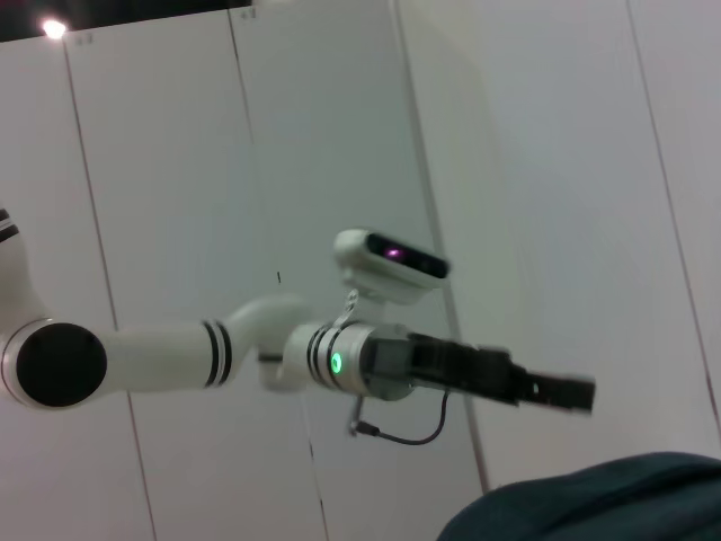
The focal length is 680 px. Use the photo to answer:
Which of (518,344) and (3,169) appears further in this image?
(3,169)

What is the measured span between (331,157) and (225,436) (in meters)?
0.647

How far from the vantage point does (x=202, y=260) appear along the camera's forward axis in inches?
57.96

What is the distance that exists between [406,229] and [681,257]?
0.775 metres

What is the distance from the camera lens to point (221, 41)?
1.477 metres

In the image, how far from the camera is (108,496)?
148.3 cm

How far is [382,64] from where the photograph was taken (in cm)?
145.1

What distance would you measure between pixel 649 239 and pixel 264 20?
3.360ft

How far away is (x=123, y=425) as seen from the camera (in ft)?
4.852

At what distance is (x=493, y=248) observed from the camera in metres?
1.099

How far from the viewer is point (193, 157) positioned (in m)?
1.473

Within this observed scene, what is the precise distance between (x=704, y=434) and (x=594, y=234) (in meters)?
0.259

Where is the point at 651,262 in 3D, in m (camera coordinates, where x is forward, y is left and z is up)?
(0.762, -0.315, 0.012)

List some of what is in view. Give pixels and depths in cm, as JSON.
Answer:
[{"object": "bag", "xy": [597, 503], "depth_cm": 35.3}]

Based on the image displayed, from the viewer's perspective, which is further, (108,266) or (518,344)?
(108,266)

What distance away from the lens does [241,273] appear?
1.473 metres

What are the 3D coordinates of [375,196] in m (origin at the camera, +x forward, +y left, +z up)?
(1.457, -0.017, 0.163)
